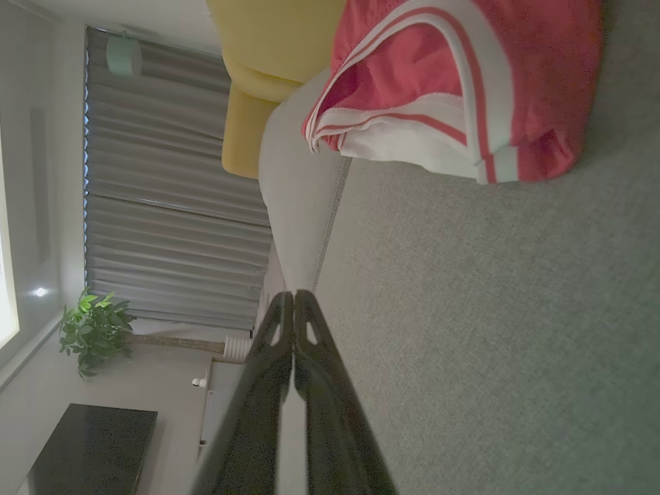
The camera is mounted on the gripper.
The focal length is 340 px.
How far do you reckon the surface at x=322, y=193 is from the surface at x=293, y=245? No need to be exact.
approx. 15 cm

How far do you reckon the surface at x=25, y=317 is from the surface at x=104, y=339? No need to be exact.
approx. 86 cm

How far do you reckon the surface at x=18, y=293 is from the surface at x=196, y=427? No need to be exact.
approx. 212 cm

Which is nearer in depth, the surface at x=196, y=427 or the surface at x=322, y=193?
the surface at x=322, y=193

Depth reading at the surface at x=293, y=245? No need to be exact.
approx. 73 cm

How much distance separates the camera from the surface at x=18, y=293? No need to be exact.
approx. 279 cm

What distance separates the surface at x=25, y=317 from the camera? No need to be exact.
approx. 294 cm

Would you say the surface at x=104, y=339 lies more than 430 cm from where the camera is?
no

